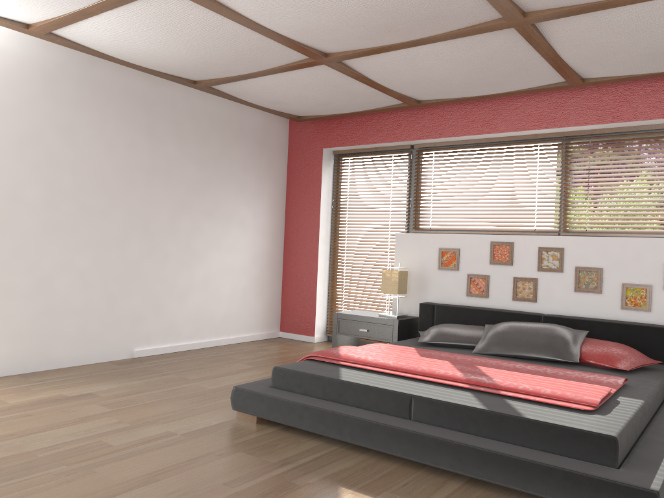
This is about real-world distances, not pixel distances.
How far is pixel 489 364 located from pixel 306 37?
237cm

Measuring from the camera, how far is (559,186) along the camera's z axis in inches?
194

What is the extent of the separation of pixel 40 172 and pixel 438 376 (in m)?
3.23

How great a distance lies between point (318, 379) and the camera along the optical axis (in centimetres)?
317

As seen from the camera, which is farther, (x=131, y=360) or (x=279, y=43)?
(x=131, y=360)

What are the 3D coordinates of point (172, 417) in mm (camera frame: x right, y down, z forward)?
(-918, 970, 3302)

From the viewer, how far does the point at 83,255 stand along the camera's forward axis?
457cm

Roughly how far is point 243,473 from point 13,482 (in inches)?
36.5

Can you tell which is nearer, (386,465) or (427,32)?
(386,465)

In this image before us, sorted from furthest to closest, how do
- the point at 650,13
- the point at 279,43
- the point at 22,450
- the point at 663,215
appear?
the point at 663,215 → the point at 279,43 → the point at 650,13 → the point at 22,450

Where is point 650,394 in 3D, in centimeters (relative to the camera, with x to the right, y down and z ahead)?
(170, 78, 307)

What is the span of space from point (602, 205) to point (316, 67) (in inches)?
102

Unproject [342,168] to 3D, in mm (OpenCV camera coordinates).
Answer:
(118, -892, 6351)

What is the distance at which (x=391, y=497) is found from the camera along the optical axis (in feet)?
7.73

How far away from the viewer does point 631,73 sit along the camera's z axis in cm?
414

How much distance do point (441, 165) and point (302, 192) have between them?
1593 mm

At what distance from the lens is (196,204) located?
547cm

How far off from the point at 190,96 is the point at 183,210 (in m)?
1.06

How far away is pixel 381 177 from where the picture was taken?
598 centimetres

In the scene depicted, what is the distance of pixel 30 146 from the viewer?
4.20m

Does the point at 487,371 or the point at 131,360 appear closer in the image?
the point at 487,371

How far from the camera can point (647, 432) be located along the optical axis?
279cm

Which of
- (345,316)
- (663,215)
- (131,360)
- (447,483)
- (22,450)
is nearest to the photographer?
(447,483)
